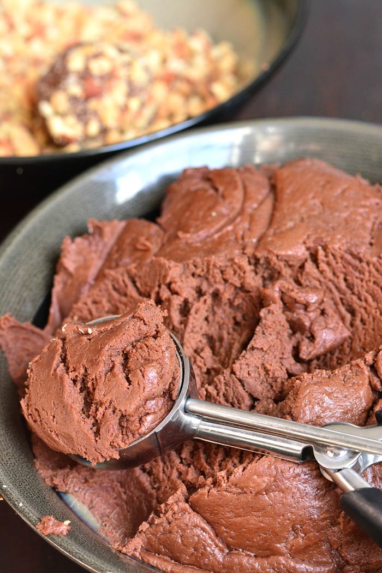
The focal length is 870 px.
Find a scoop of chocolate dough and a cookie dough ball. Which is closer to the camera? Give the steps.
Scoop of chocolate dough: at (102, 384), depth ≈ 20.7 cm
Cookie dough ball: at (92, 94), depth ≈ 31.1 cm
Compare the depths: 20.7 < 31.1
Answer: scoop of chocolate dough
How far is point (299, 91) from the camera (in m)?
0.386
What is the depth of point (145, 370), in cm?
20.5
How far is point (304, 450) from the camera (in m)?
0.202
